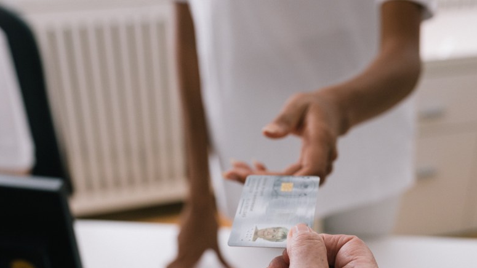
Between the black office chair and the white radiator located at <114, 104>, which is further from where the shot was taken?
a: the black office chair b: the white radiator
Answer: b
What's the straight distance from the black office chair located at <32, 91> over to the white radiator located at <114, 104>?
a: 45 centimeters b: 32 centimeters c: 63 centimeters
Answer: c
